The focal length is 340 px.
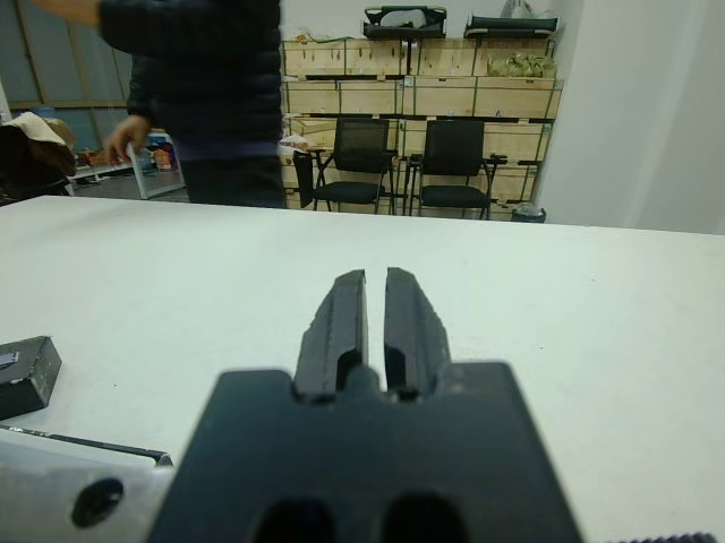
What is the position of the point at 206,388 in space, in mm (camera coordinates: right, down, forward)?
(-120, 71, 241)

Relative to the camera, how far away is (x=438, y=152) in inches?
96.32

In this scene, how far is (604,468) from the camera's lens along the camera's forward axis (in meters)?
0.189

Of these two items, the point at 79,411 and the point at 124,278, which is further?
the point at 124,278

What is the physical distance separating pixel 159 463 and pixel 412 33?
9.332ft

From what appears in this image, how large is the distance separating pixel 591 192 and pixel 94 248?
2.650m

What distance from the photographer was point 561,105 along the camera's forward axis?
2.257 metres

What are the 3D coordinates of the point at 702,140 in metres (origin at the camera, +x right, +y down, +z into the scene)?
(1.797, -0.819, 1.777)

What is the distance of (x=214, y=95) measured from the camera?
77.9 centimetres

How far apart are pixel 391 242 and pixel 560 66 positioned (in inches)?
101.92

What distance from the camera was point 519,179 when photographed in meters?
2.603

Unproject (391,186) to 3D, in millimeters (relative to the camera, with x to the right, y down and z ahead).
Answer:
(133, -802, 2579)

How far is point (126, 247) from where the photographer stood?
49.3 centimetres

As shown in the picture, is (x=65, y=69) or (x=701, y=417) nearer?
(x=701, y=417)

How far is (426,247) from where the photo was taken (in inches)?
20.21

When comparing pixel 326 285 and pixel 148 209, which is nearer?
pixel 326 285

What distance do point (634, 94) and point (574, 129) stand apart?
1.178 feet

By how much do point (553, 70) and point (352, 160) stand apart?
152.3 cm

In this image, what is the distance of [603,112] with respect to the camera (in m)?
2.089

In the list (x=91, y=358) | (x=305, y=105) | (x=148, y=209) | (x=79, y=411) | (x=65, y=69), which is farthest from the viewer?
(x=65, y=69)

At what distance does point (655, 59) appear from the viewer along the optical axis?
71.78 inches

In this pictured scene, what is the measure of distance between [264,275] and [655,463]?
389 mm

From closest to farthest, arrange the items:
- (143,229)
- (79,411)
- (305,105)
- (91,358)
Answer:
(79,411), (91,358), (143,229), (305,105)
